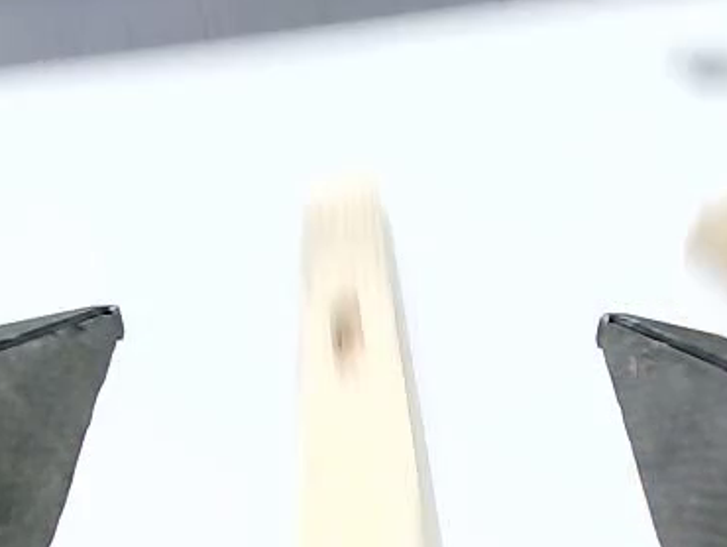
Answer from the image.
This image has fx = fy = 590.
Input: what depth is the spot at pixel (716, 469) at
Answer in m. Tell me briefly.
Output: 0.066 m from the camera.
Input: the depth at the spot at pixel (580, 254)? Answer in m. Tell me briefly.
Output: Roughly 0.274 m.
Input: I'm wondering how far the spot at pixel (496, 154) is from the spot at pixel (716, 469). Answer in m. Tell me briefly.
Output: Looks like 0.293 m.
